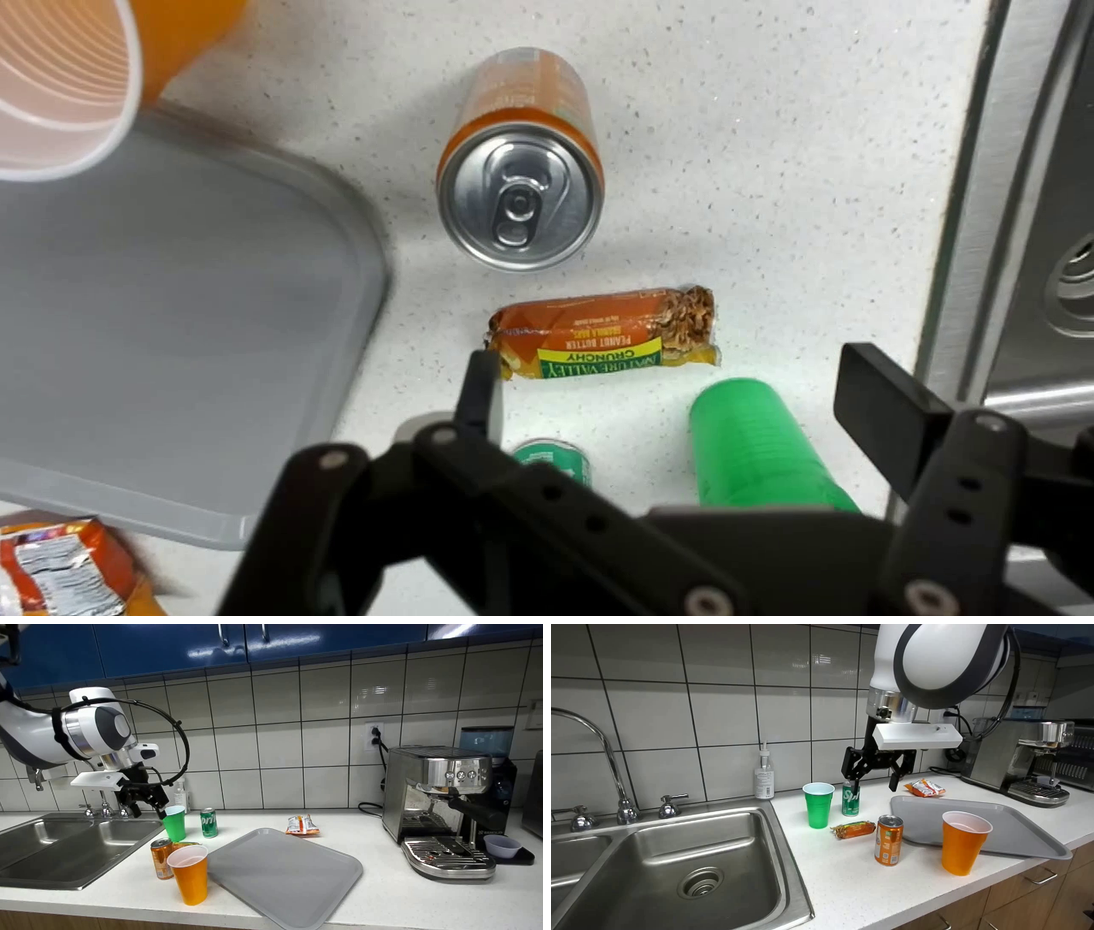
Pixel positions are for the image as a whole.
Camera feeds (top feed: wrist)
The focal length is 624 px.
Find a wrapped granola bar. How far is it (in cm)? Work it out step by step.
Position in the image: (588, 335)
Edges: (487, 343), (713, 324)
Span in pixels = sqrt((713 - 487)**2 + (343 - 324)**2) = 227 px
Actual span ~ 12.2 cm
Depth = focal length * actual span / span in pixels = 624 * 12.2 / 227 = 33.5 cm
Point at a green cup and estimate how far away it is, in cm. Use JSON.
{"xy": [757, 445], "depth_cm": 32.7}
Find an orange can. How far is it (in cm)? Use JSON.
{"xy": [519, 188], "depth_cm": 20.1}
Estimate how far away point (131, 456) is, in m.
0.406
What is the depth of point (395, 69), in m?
0.280
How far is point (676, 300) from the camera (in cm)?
33.1
